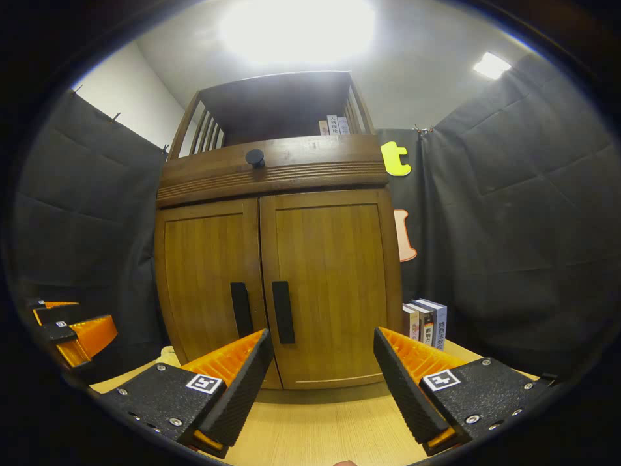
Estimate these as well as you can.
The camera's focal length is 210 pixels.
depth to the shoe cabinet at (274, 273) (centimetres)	36
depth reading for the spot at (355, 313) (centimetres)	35
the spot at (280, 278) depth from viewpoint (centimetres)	36
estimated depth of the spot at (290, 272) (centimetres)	36
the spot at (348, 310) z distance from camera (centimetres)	35
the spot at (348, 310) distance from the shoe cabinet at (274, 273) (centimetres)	15
